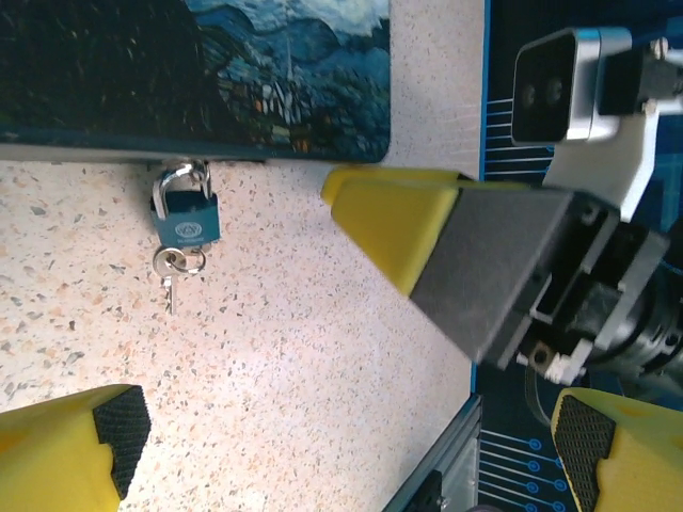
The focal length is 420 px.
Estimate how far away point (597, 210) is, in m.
0.129
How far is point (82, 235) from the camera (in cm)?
15.2
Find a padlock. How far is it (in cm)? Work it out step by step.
Location: (184, 213)
Endpoints: (179, 166), (189, 247)
Apparent span = √((189 - 179)² + (247 - 166)²) = 82 px
True span ≈ 3.2 cm
Depth = focal length · true span / apparent span = 420 · 3.2 / 82 = 16.4 cm
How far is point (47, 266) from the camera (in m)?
0.142
